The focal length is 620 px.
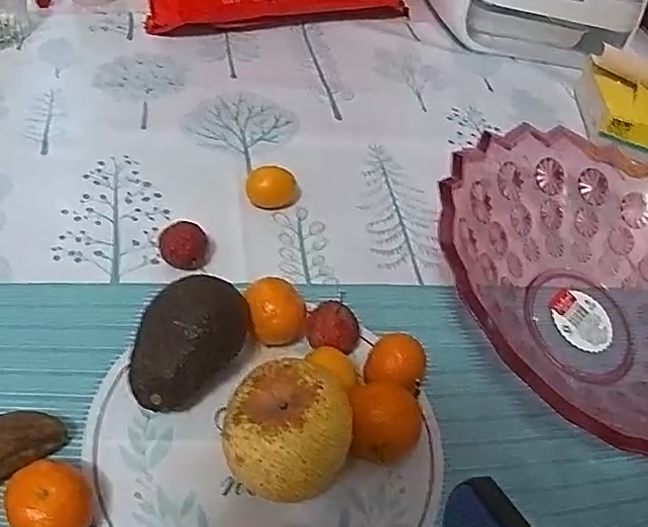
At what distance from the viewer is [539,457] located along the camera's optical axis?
1.176 ft

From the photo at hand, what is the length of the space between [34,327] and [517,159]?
1.191 feet

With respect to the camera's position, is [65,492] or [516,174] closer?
[65,492]

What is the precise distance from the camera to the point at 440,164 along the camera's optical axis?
521 millimetres

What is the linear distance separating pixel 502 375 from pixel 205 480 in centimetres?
20.2

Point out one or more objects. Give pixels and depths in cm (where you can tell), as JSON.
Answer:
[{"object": "orange", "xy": [47, 502], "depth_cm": 25.4}, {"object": "yellow pear", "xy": [288, 431], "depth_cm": 27.4}, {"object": "yellow box", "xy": [646, 113], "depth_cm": 56.3}, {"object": "dark avocado", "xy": [187, 340], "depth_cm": 31.3}, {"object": "pink glass bowl", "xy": [606, 320]}, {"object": "white plate", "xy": [162, 522], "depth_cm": 29.2}]

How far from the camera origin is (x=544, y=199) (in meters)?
0.468

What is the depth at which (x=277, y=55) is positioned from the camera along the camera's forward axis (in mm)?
596

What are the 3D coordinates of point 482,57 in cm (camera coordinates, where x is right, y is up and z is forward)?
(18.9, 23.2, 66.6)

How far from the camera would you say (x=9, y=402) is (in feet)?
1.035

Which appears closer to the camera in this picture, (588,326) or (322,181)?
(588,326)

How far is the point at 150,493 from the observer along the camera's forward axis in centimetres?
30.1

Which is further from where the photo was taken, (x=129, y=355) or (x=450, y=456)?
(x=450, y=456)

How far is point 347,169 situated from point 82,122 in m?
0.224

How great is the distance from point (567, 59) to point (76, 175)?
581 millimetres

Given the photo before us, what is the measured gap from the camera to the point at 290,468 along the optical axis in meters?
0.273

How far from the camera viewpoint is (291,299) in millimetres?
358

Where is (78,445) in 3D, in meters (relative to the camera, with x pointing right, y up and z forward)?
(-0.132, -0.100, 0.309)
